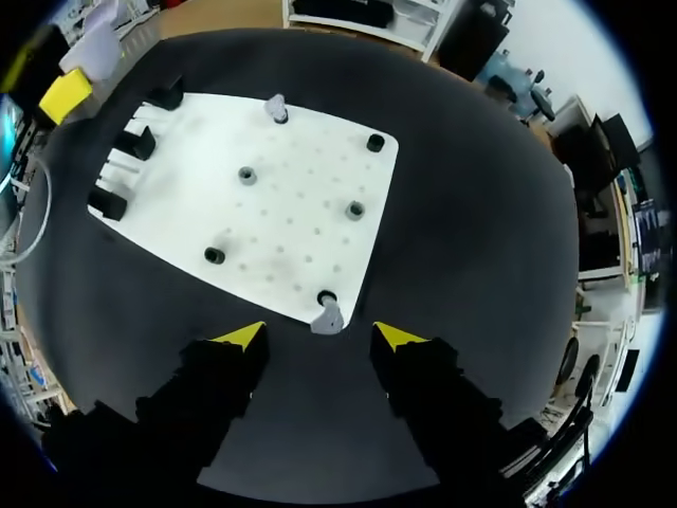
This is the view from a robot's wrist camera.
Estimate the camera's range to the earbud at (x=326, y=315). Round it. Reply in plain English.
The image puts the earbud at (x=326, y=315) at a depth of 11cm.
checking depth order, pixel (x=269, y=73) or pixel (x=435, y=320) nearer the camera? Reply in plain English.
For pixel (x=269, y=73) versus pixel (x=435, y=320), closer to the camera is pixel (x=435, y=320).
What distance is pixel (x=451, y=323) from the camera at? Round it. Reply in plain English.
Pixel (x=451, y=323) has a depth from the camera of 16cm.
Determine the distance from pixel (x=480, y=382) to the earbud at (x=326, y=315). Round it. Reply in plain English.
The Euclidean distance from pixel (x=480, y=382) to the earbud at (x=326, y=315) measures 18cm.
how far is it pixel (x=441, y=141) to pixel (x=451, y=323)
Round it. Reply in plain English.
As the crow flies, pixel (x=441, y=141) to pixel (x=451, y=323) is 17cm.
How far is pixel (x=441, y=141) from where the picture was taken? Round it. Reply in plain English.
Relative to the camera, pixel (x=441, y=141) sits at a depth of 18cm.
